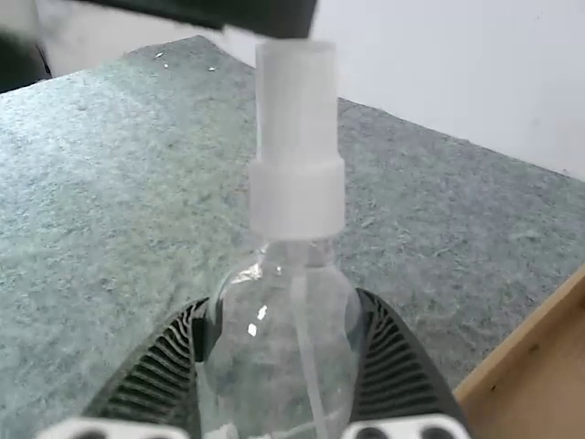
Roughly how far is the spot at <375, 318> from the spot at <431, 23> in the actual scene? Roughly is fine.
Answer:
About 0.44 m
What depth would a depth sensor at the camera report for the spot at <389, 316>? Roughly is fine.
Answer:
About 0.11 m
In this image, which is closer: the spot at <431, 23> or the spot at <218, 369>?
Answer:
The spot at <218, 369>
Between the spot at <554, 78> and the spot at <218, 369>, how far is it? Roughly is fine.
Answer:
About 0.44 m
